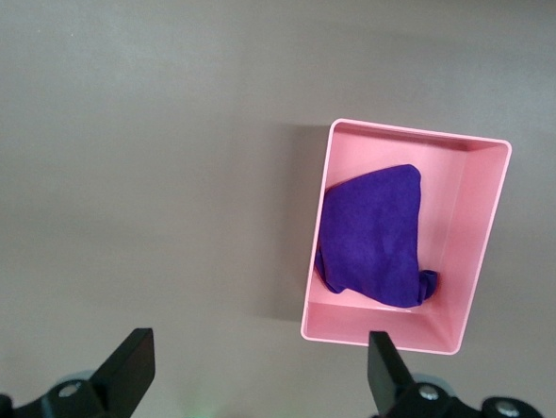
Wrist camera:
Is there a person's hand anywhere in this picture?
No, there isn't.
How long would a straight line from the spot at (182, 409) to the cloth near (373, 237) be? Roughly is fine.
approx. 486 mm
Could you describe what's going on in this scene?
A pink rectangular bin sits on a plain grey surface, with a crumpled purple cloth lying inside it. Two dark gripper fingers reach in from the bottom edge of the view, and the rest of the surface is empty.
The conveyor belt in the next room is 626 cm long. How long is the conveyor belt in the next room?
The conveyor belt in the next room is 626 cm long.
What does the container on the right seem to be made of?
Smooth plastic.
